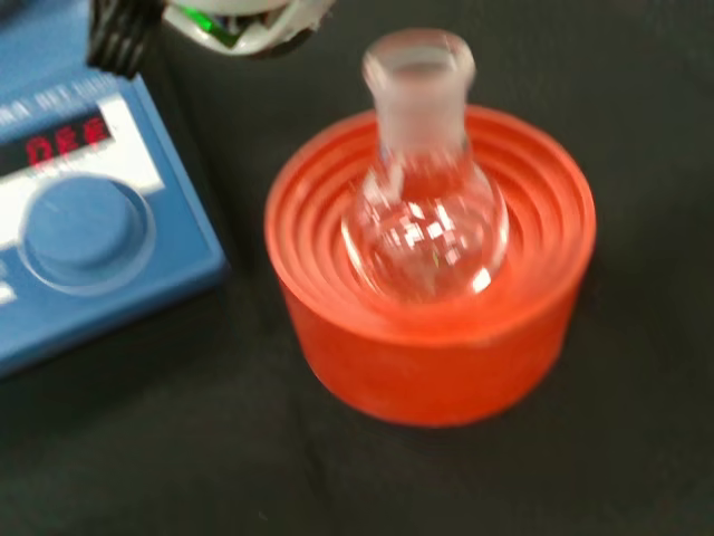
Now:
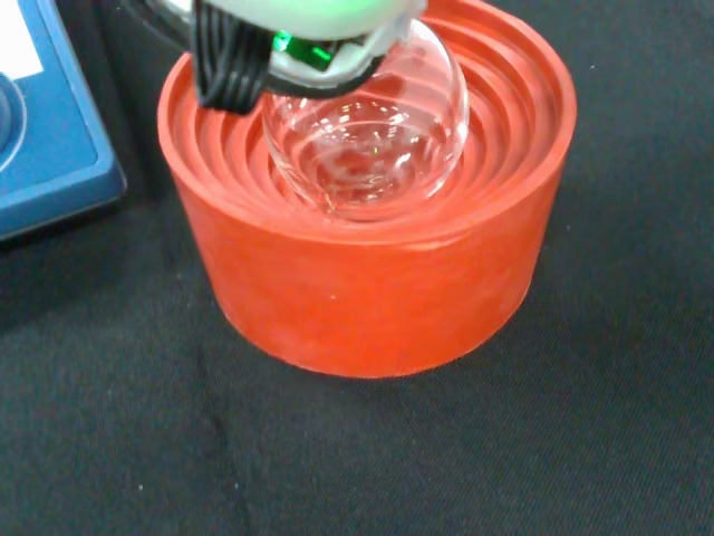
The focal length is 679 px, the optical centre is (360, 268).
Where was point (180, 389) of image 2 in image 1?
[285, 436]
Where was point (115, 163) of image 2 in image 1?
[222, 255]
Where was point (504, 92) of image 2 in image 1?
[536, 195]
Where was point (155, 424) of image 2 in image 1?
[270, 465]
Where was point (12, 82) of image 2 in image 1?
[141, 197]
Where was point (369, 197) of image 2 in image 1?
[428, 288]
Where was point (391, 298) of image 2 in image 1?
[448, 375]
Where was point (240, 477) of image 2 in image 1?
[337, 507]
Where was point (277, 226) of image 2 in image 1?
[362, 329]
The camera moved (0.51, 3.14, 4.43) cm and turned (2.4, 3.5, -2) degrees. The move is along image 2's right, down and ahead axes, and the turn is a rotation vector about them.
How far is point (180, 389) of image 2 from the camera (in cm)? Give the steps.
Match in image 1: (285, 436)
Lens distortion: small
Without the rotation = (285, 436) rotated by (-2.4, -3.5, 2) degrees = (235, 465)
Parallax in y = 465 - 389 = 76 px
Pixels from centre = 465 - 268 = 197 px
Depth = (focal length * move down - pixels from centre * move ahead) / parallax = (679 * 3.14 - 197 * 4.43) / 76 = (2132.06 - 872.71) / 76 = 1259.35 / 76 = 16.6 cm
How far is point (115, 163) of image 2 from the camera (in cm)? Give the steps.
Match in image 1: (222, 255)
Lens distortion: small
Without the rotation = (222, 255) rotated by (-2.4, -3.5, 2) degrees = (178, 278)
Parallax in y = 278 - 163 = 115 px
Pixels from centre = 278 - 268 = 10 px
Depth = (focal length * move down - pixels from centre * move ahead) / parallax = (679 * 3.14 - 10 * 4.43) / 115 = (2132.06 - 44.3) / 115 = 2087.76 / 115 = 18.2 cm
